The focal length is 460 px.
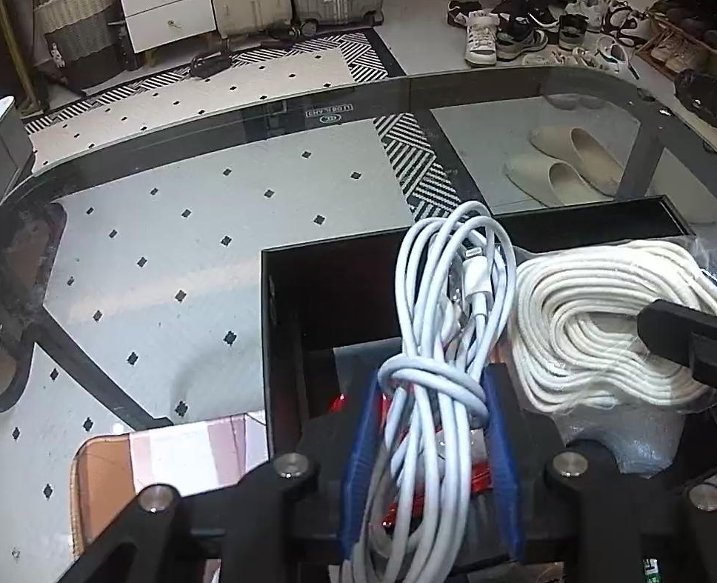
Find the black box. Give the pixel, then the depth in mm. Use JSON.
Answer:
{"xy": [318, 302], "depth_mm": 177}

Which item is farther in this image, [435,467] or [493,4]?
[493,4]

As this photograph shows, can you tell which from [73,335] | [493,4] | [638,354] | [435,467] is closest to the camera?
[435,467]

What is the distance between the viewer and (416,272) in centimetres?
12.6

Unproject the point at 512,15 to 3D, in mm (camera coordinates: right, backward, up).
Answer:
(538, -1390, 1023)

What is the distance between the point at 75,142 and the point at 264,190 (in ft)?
2.725

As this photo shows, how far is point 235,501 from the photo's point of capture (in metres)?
0.073

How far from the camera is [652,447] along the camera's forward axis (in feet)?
0.466

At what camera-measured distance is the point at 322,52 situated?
4.665 ft

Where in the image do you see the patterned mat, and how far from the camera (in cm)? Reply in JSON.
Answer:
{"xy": [169, 458], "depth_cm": 19.2}

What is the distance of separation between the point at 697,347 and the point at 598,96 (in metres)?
0.420

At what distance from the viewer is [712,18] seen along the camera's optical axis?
988 millimetres

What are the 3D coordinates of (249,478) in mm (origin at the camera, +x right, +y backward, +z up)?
(-21, -80, -35)

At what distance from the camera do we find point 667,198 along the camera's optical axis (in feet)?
0.543

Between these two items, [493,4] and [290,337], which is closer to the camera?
[290,337]

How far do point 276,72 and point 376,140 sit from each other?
1.816 ft

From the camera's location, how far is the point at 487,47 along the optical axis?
1.257 metres

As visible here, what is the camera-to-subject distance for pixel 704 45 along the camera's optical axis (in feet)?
3.356

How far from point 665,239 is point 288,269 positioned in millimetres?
133
